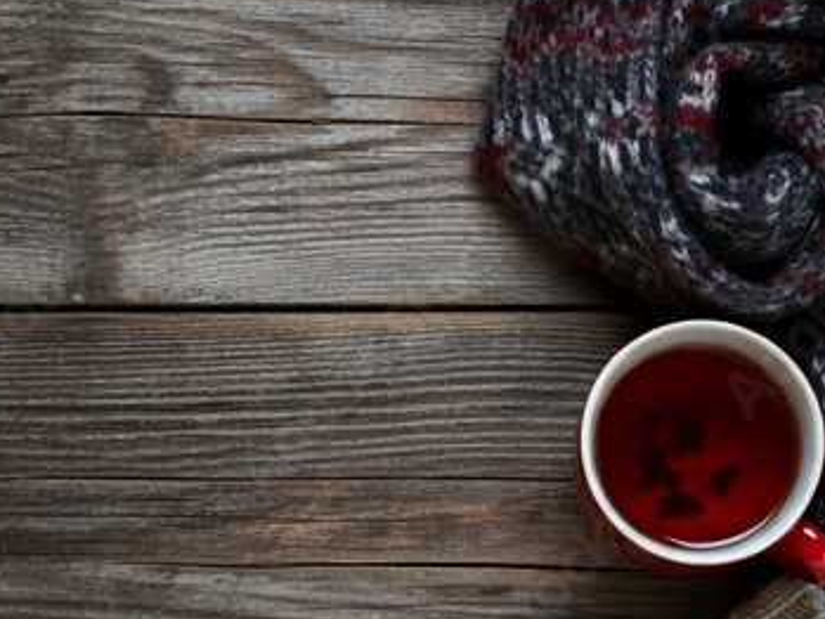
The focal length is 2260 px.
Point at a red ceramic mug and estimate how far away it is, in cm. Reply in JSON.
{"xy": [705, 452], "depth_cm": 94.3}
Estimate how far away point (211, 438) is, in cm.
97.8
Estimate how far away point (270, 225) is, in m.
0.979
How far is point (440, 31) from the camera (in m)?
0.982
